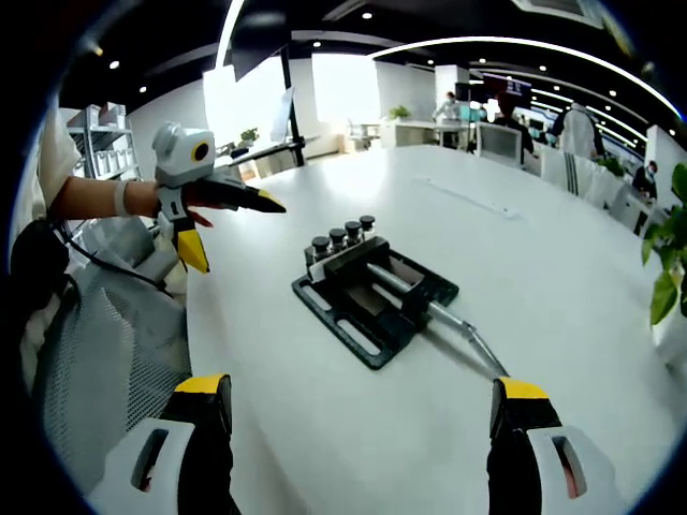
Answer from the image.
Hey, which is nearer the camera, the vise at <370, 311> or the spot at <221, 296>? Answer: The vise at <370, 311>
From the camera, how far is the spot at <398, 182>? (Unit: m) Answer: 0.55 meters
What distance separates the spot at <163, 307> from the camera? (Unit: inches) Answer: 9 inches
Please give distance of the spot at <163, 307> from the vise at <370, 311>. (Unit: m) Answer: 0.28 meters
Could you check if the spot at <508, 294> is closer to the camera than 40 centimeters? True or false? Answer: True
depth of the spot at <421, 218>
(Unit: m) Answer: 0.39 meters
